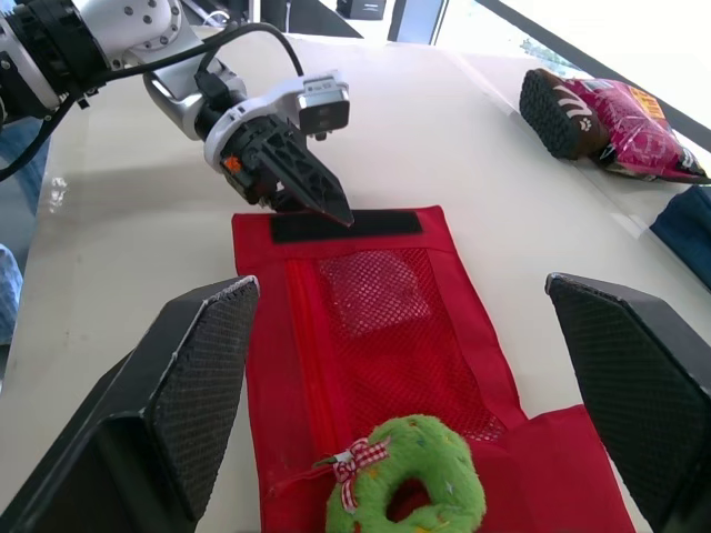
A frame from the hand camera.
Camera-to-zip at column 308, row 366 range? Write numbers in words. two hundred eighty-four millimetres
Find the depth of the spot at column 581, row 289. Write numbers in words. eighty-eight millimetres
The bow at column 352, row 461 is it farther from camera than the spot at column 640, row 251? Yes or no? no
